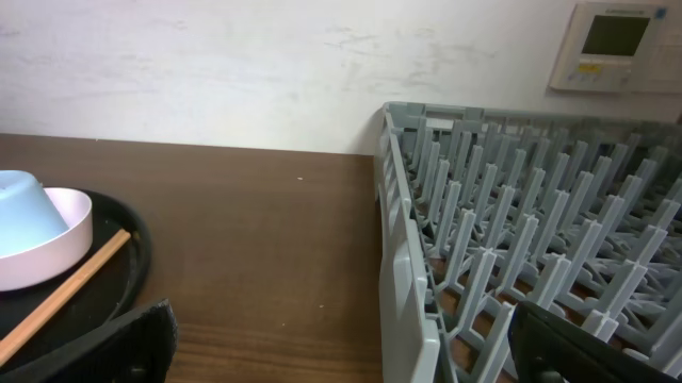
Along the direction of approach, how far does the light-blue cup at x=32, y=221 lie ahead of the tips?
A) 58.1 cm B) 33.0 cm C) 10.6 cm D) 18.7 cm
D
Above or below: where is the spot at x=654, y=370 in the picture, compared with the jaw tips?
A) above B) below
B
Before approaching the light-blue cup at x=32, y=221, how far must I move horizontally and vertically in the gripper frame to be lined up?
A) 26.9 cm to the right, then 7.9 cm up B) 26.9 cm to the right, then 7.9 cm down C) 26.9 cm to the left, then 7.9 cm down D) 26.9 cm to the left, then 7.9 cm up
C
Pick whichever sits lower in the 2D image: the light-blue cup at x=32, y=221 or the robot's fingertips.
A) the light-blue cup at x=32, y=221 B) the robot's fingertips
B
